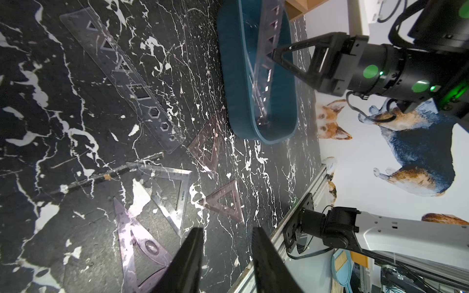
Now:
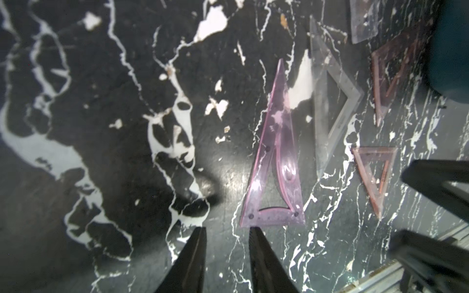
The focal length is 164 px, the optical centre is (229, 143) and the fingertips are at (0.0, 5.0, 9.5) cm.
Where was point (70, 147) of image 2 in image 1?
out of view
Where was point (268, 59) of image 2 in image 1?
[104, 203]
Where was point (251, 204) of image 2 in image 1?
[130, 286]
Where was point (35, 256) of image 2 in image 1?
out of view
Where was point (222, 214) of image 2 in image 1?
out of view
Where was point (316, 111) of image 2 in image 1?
[158, 204]
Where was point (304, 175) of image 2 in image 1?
[168, 241]
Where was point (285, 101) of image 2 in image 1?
[129, 215]
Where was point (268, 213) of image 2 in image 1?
[149, 281]
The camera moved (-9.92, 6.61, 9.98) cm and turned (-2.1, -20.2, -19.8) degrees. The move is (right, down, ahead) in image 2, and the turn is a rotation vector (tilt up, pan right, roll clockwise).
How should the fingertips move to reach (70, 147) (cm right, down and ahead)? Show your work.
Match in image 1: out of view, so can't triangulate
Depth by eye ≈ 7.5 cm
Right of the camera = (x - centre x) · depth / focal length = (70 - 229) · 7.5 / 164 = -7.3 cm
Down from the camera = (y - centre y) · depth / focal length = (147 - 143) · 7.5 / 164 = 0.2 cm
From the fingertips = (right, down, depth) - fingertips = (-7.3, 0.2, 7.5) - (0.0, 5.0, 9.5) = (-7.3, -4.8, -2.0) cm
Would closing now pinch that exact spot? no
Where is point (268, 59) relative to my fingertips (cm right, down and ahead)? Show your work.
Match in image 1: (104, 203)
Lens distortion: small
Without the rotation = (104, 203) rotated by (2.1, 20.2, 19.8) degrees = (169, 158)
Disparity in x = 169 - 268 = -99 px
Pixels from centre = 169 - 229 = -60 px
Depth = (focal length · move right - pixels from centre · move ahead) / disparity = (164 · (-9.92) - (-60) · 9.98) / (-99) = (-1626.88 - (-598.8)) / (-99) = -1028.08 / (-99) = 10.4 cm
Right of the camera ≈ 2.5 cm
Down from the camera ≈ -5.0 cm
From the fingertips = (right, down, depth) - fingertips = (2.5, -5.0, 10.4) - (0.0, 5.0, 9.5) = (2.5, -10.0, 0.9) cm
Would closing now pinch that exact spot? no
